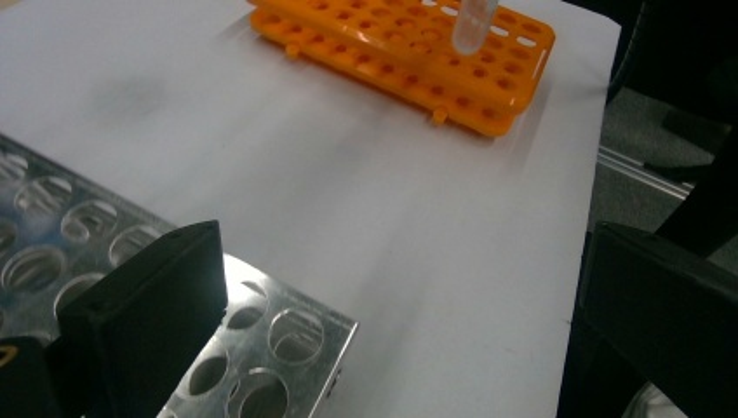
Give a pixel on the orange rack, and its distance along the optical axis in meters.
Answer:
[409,53], 0.276 meters

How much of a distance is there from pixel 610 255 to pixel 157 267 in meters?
0.09

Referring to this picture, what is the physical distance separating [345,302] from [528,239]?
0.13 meters

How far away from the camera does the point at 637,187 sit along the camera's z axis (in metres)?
1.22

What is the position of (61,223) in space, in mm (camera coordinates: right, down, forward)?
(-118, 6, 144)

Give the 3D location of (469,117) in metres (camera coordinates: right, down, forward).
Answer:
(0.078, -0.069, 0.288)

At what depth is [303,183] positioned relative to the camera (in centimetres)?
25.9

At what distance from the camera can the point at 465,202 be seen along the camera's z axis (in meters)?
0.27

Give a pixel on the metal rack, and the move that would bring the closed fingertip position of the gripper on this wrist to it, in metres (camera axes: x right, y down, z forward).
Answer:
[260,347], offset (-0.048, 0.041, 0.017)

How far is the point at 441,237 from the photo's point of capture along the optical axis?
0.817 feet

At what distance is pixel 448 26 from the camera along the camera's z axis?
302 mm

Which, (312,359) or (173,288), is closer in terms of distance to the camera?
(173,288)

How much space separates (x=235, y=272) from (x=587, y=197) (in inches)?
10.34

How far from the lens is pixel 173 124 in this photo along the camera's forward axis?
273mm

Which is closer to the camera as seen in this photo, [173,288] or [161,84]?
[173,288]

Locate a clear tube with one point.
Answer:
(472, 26)

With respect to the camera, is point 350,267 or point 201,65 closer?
point 350,267

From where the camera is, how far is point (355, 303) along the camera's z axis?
21.7 centimetres

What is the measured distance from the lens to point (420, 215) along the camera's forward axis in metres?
0.26

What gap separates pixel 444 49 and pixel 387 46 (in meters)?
0.04
